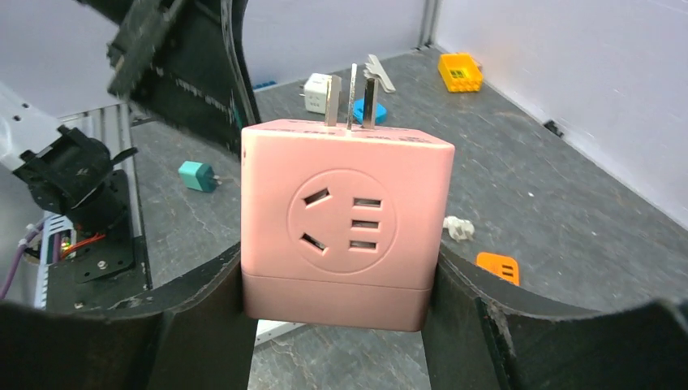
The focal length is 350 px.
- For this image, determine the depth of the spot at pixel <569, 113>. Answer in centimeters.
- Roughly 63.1cm
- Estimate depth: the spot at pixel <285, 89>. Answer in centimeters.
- Roughly 73.7cm
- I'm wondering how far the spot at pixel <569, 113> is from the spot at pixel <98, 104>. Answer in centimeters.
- Roughly 90.1cm
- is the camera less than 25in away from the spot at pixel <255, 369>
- Yes
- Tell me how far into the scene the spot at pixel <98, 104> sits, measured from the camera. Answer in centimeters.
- Roughly 69.3cm
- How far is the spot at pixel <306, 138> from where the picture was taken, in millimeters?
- Roughly 93mm
